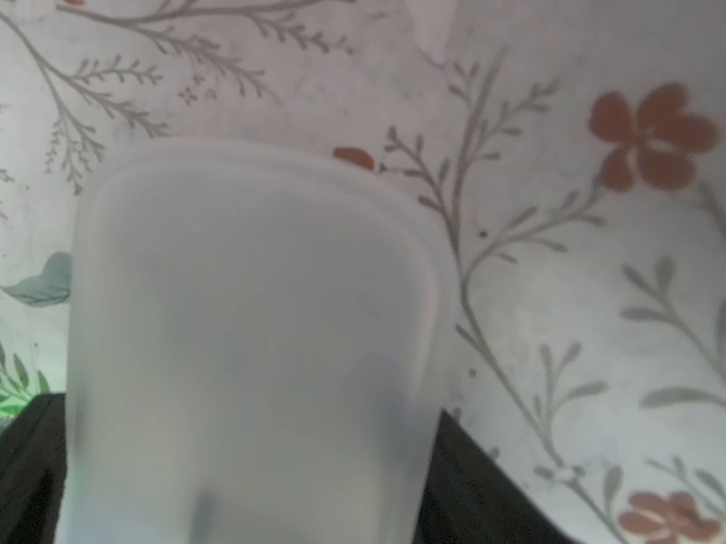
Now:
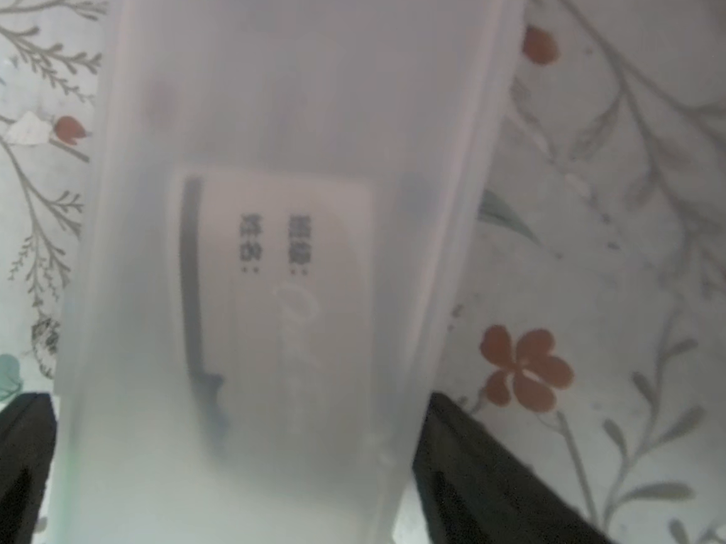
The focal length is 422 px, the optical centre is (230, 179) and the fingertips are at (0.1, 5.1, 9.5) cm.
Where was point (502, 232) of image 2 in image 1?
out of view
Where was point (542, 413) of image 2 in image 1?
[678, 191]
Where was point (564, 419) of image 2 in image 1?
[709, 192]
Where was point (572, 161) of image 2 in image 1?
out of view
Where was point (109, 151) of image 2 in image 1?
[119, 0]
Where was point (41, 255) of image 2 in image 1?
[72, 138]
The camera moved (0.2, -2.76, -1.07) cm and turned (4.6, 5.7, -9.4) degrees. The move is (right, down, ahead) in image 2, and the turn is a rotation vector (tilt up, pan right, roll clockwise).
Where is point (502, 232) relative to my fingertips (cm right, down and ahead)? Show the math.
Same point in image 1: out of view, so can't triangulate
Depth by eye ≈ 9.0 cm
Right of the camera = (x − centre x) × depth ÷ focal length = (502 − 230) × 9.0 ÷ 422 = 5.8 cm
Down from the camera = (y − centre y) × depth ÷ focal length = (232 − 179) × 9.0 ÷ 422 = 1.1 cm
From the fingertips = (right, down, depth) − fingertips = (5.8, 1.1, 9.0) − (0.1, 5.1, 9.5) = (5.7, -4.0, -0.5) cm
Between the fingers? no
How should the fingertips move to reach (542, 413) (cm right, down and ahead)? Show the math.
Same point in image 1: (678, 191)
Lens distortion: small, but non-square pixels can throw off triangulation
Depth by eye ≈ 9.3 cm
Right of the camera ≈ 6.9 cm
Down from the camera ≈ 4.8 cm
From the fingertips = (right, down, depth) − fingertips = (6.9, 4.8, 9.3) − (0.1, 5.1, 9.5) = (6.8, -0.3, -0.2) cm
Between the fingers? no
